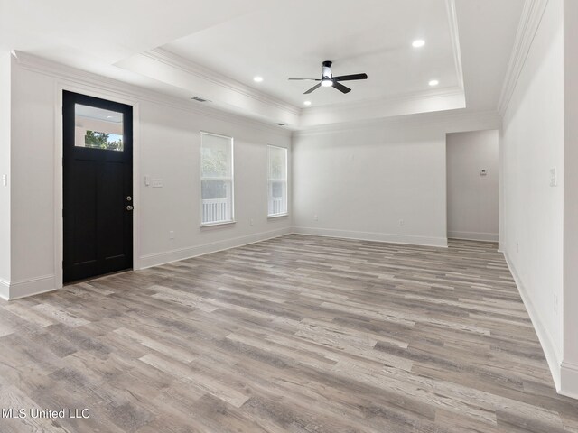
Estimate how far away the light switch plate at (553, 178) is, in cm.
203.7
